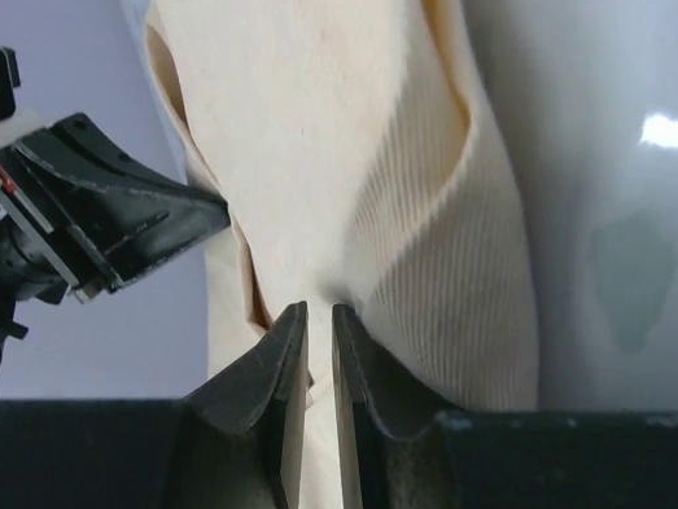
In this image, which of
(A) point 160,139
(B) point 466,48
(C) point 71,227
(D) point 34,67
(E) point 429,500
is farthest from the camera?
(A) point 160,139

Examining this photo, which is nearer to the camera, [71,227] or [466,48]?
[466,48]

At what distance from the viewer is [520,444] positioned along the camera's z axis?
32mm

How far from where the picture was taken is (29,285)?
1.108ft

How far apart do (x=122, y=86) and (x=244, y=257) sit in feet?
1.48

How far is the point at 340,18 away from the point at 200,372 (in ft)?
2.61

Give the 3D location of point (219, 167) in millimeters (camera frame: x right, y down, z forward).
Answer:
(-57, -41, 242)

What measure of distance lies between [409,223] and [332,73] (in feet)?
0.13

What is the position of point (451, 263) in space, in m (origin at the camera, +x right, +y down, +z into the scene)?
(0.020, 0.002, 0.091)

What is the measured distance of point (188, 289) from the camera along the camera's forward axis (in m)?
0.75

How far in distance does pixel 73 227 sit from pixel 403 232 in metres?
0.24

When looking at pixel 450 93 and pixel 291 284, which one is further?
pixel 291 284

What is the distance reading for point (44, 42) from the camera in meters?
0.54

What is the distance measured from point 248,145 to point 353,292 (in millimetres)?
87

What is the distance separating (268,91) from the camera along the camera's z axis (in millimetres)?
154

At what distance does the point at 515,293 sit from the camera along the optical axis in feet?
0.30

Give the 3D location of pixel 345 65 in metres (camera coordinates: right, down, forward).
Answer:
(0.001, -0.040, 0.106)

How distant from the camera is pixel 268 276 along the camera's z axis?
0.21 meters

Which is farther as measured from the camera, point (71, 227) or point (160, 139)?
point (160, 139)

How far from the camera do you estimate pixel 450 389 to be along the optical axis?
0.319 feet

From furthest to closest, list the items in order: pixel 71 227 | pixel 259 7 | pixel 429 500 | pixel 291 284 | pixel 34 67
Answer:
pixel 34 67
pixel 71 227
pixel 291 284
pixel 259 7
pixel 429 500

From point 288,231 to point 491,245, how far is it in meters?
0.10

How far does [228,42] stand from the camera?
0.570ft
